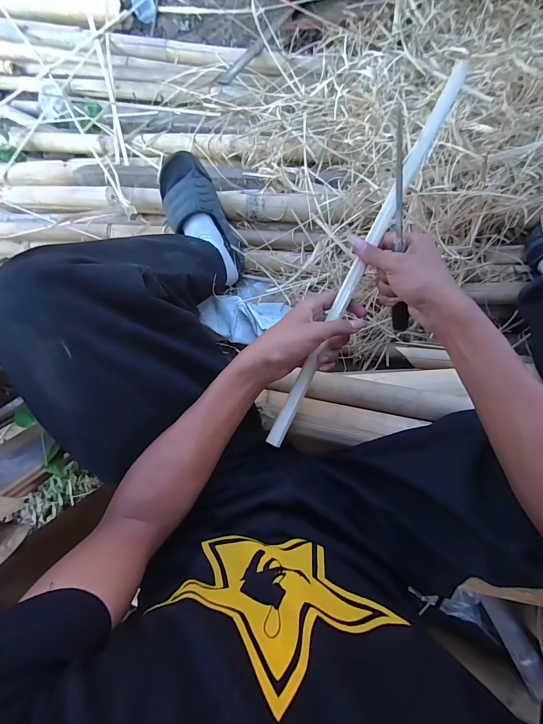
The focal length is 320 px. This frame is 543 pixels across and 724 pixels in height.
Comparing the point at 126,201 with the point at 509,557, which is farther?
the point at 126,201

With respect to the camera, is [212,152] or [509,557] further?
[212,152]

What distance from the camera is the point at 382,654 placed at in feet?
0.668

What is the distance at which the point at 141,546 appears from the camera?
0.303 metres

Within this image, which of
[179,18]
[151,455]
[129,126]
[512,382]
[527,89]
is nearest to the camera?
[512,382]

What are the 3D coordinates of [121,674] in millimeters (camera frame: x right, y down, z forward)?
(-80, 167, 173)

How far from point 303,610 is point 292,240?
63.1 cm

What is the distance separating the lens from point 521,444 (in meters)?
0.283

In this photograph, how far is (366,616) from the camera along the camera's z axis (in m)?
0.236

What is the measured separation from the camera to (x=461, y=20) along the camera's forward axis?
766 millimetres

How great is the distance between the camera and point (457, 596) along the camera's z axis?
0.692 meters

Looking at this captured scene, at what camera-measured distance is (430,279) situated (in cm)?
31.9

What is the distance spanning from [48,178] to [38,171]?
2.8 cm

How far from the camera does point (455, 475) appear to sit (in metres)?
0.350

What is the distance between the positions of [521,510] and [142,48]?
1.279 metres

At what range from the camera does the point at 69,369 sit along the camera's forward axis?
0.309 metres

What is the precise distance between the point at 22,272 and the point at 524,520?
1.649 ft

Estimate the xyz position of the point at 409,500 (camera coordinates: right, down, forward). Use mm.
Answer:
(157, 157, 368)

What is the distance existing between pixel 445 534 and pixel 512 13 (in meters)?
1.152

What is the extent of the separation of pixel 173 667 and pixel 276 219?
0.684m

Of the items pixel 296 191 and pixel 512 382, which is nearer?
pixel 512 382

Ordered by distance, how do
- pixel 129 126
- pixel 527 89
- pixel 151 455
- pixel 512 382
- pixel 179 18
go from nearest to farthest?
1. pixel 512 382
2. pixel 151 455
3. pixel 527 89
4. pixel 129 126
5. pixel 179 18

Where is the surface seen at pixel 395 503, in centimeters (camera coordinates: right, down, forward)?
(14.3, 16.4, 37.4)
